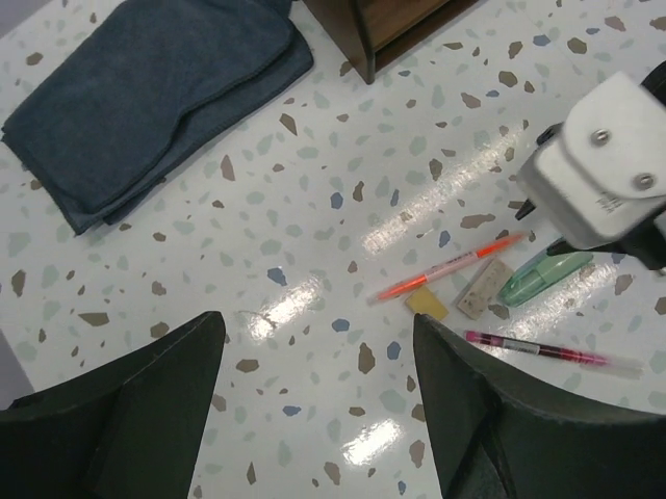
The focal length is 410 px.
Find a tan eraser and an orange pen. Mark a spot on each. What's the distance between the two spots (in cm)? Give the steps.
Tan eraser: at (421, 301), depth ≈ 34.8 cm
Orange pen: at (501, 244), depth ≈ 35.9 cm
Difference across the image ≈ 8.8 cm
Depth difference = 35.9 - 34.8 = 1.1 cm
Distance = √(difference across the image² + depth difference²) = √(8.8² + 1.1²) = 8.9 cm
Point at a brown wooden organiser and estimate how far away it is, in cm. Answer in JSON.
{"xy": [373, 31], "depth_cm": 34.8}
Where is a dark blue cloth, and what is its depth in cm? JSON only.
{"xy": [170, 72], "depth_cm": 40.1}
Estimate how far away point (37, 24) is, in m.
0.438
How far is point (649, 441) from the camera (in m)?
0.043
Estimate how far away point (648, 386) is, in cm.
33.2
